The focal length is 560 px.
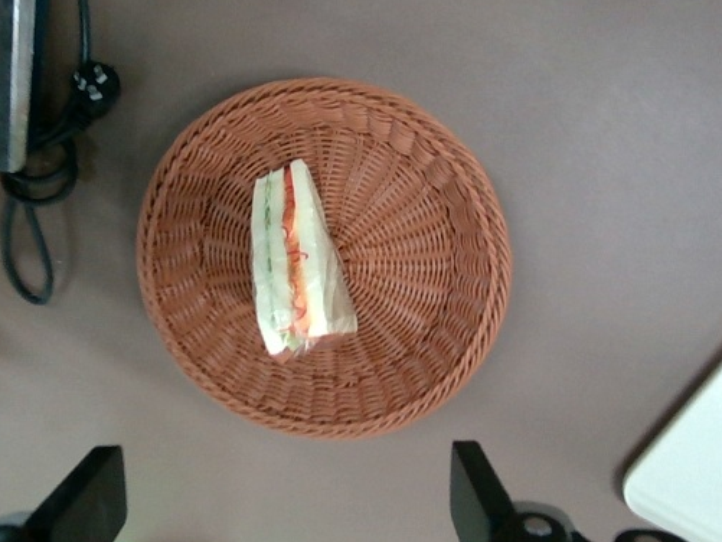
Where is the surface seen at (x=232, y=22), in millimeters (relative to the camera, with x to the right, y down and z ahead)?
(-101, -195, 435)

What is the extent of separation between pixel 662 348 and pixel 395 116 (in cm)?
30.9

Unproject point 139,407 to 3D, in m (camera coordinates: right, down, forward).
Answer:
(-0.218, 0.133, 0.547)

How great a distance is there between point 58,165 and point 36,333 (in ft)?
0.551

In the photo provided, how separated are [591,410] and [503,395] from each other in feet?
0.263

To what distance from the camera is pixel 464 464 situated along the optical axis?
0.134 meters

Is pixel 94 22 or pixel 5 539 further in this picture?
pixel 94 22

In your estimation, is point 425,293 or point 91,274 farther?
point 91,274

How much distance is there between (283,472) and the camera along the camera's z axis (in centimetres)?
55.5

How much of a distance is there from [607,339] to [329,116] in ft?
0.996

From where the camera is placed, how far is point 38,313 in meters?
0.524

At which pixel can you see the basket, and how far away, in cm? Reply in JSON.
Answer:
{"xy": [427, 203], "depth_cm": 45.2}

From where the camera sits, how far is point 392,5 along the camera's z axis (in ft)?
1.384

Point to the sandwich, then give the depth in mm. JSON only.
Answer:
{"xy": [296, 267], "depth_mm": 390}

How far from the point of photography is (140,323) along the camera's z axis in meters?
0.519

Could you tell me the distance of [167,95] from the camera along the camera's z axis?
0.455 meters

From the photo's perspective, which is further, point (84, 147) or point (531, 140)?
point (84, 147)

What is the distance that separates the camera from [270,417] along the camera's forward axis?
1.563 ft

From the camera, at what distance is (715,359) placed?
48.2cm
